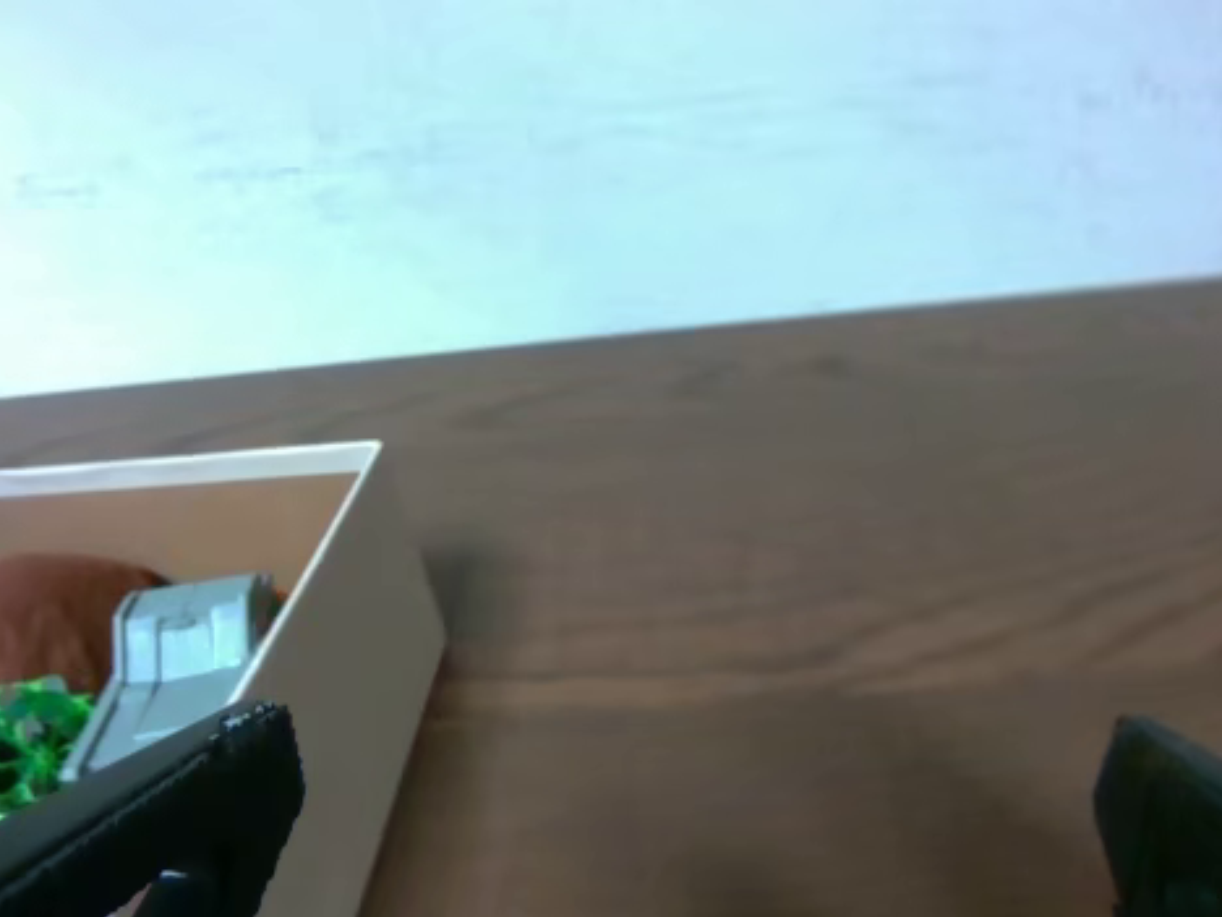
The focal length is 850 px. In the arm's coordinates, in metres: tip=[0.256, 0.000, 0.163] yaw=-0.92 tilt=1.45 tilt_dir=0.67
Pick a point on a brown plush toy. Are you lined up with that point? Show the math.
Brown plush toy: at (6, 623)
Spot straight below the gripper: below the picture
Gap right in the picture ≈ -0.240 m
Gap up in the picture ≈ 0.145 m
Picture right, in the arm's axes = (cos(yaw), sin(yaw)) = (cos(-0.92), sin(-0.92)) = (0.606, -0.796)
Picture up, in the arm's axes = (-sin(yaw), cos(yaw)) = (0.796, 0.606)
Move = gap right * picture right + gap up * picture up = -0.240 * (0.606, -0.796) + 0.145 * (0.796, 0.606) = (-0.030, 0.279) m
Goal = tip + move = (0.256, 0.000) + (-0.030, 0.279) = (0.226, 0.279) m
Distance to move = sqrt((-0.030)^2 + 0.279^2) = 0.281 m
Lined up (within 0.02 m)? 0.281 >= 0.02, so no
